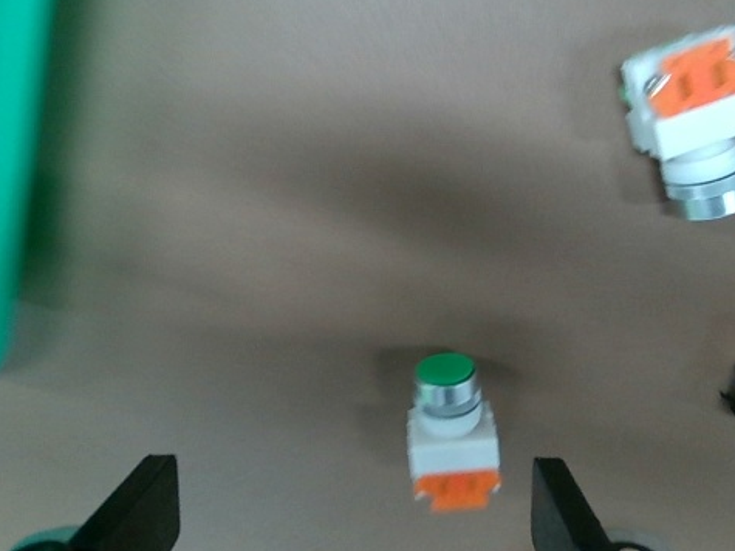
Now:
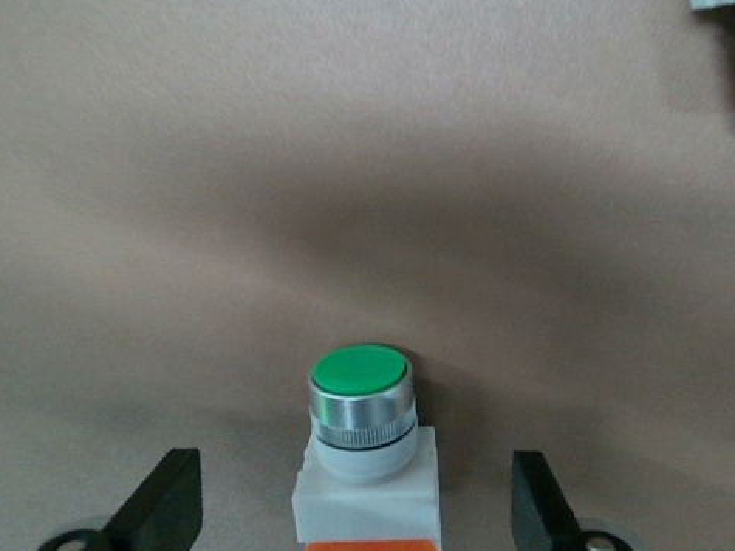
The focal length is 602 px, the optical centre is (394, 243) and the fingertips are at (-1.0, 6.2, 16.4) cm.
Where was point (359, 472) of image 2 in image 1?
[449, 431]
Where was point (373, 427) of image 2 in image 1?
[456, 404]
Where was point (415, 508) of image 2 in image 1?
[483, 451]
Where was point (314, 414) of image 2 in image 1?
[419, 396]
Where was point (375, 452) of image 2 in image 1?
[458, 419]
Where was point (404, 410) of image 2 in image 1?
[474, 393]
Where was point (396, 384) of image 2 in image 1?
[469, 378]
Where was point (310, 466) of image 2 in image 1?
[417, 426]
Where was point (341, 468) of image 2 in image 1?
[438, 429]
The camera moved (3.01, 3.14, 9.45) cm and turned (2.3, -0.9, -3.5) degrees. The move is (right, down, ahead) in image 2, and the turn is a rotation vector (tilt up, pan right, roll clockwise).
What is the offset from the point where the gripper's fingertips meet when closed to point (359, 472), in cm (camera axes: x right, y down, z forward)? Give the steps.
Match in image 1: (449, 431)
Lens distortion: small
Corrected for the turn = (449, 431) rotated by (-2.3, 0.9, 3.5) degrees = (447, 462)
Shift in x = 447 − 359 = 88 px
Pixels from centre = 447 − 394 = 53 px
Depth = (focal length × move right − pixels from centre × move ahead) ÷ shift = (602 × 3.01 − 53 × 9.45) ÷ 88 = (1812.02 − 500.85) ÷ 88 = 1311.17 ÷ 88 = 14.9 cm
Right of the camera = (x − centre x) × depth ÷ focal length = (359 − 394) × 14.9 ÷ 602 = -0.9 cm
Down from the camera = (y − centre y) × depth ÷ focal length = (472 − 243) × 14.9 ÷ 602 = 5.7 cm
From the fingertips = (right, down, depth) − fingertips = (-0.9, 5.7, 14.9) − (-1.0, 6.2, 16.4) = (0.1, -0.5, -1.5) cm
Between the fingers? yes
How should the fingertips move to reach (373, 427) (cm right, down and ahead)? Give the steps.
Match in image 1: (456, 404)
Lens distortion: small
Corrected for the turn = (456, 404) rotated by (-2.3, 0.9, 3.5) degrees = (456, 434)
Shift in x = 456 − 373 = 83 px
Pixels from centre = 456 − 394 = 62 px
Depth = (focal length × move right − pixels from centre × move ahead) ÷ shift = (602 × 3.01 − 62 × 9.45) ÷ 83 = (1812.02 − 585.9) ÷ 83 = 1226.12 ÷ 83 = 14.8 cm
Right of the camera = (x − centre x) × depth ÷ focal length = (373 − 394) × 14.8 ÷ 602 = -0.5 cm
Down from the camera = (y − centre y) × depth ÷ focal length = (427 − 243) × 14.8 ÷ 602 = 4.5 cm
From the fingertips = (right, down, depth) − fingertips = (-0.5, 4.5, 14.8) − (-1.0, 6.2, 16.4) = (0.5, -1.7, -1.6) cm
Between the fingers? no
